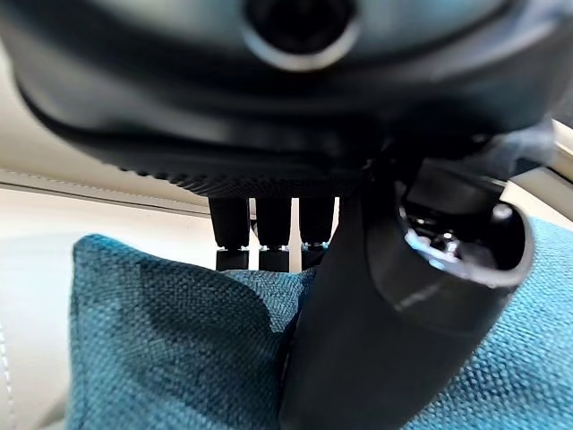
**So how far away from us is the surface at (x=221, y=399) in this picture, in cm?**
Roughly 8 cm

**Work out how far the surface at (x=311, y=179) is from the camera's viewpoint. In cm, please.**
Roughly 7 cm

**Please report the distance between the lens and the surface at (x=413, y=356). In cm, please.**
Roughly 6 cm

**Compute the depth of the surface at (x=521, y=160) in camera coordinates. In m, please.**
Roughly 0.06 m

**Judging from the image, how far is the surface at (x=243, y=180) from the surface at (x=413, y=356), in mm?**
Roughly 61 mm

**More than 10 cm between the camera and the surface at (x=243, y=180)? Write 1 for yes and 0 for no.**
0

